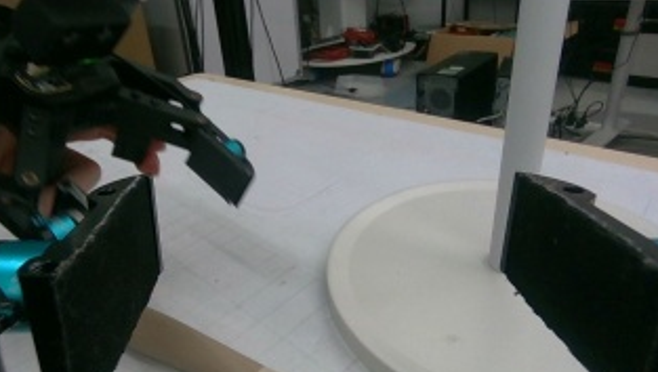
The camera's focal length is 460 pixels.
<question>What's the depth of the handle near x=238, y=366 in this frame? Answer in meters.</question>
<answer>I'd say 0.214m.</answer>
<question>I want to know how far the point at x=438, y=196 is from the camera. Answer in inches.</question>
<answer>Roughly 13.6in from the viewpoint.</answer>
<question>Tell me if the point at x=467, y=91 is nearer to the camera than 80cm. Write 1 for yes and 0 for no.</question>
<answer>0</answer>
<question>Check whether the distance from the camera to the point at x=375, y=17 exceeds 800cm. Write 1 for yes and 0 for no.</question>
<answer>0</answer>
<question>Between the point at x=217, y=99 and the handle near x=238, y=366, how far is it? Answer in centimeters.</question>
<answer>Roughly 49.9cm in a straight line.</answer>
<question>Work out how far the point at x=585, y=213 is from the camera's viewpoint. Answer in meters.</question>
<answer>About 0.081m from the camera.</answer>
